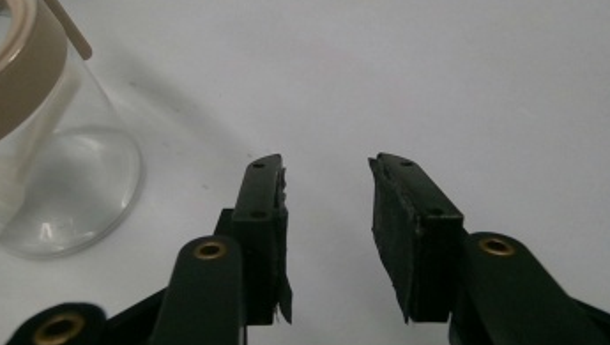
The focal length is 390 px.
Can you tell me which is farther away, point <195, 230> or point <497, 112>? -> Point <497, 112>
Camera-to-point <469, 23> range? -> Approx. 24.1 cm
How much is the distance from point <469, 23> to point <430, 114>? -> Approx. 8.0 cm
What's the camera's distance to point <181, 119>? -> Approx. 20.9 cm
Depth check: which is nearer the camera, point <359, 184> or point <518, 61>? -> Point <359, 184>
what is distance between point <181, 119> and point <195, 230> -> Approx. 6.7 cm
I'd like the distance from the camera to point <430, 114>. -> Approx. 20.8 cm
